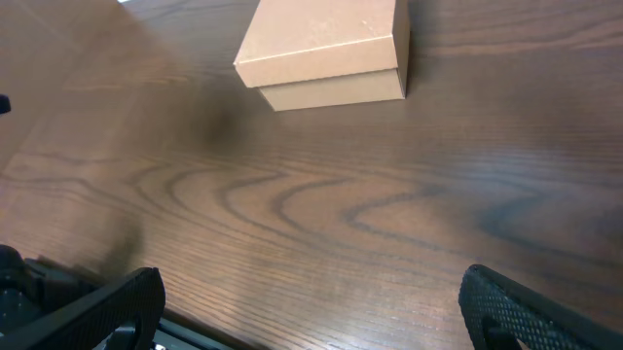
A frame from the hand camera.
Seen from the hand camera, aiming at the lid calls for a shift up.
